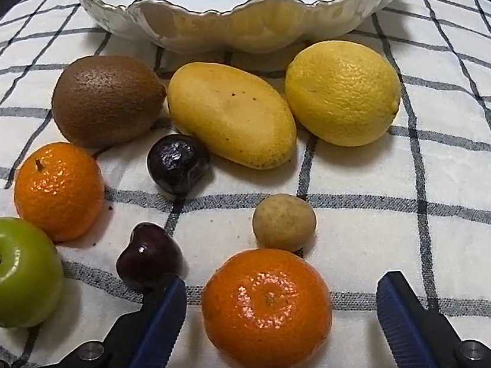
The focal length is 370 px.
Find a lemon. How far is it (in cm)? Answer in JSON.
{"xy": [342, 90], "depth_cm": 16.3}
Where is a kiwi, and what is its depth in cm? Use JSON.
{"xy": [108, 99], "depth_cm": 16.5}
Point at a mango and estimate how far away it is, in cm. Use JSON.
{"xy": [220, 104], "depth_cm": 17.2}
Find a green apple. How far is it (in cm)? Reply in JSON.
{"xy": [9, 264], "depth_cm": 10.8}
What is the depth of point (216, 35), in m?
0.193
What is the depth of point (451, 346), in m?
0.073
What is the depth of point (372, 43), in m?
0.260
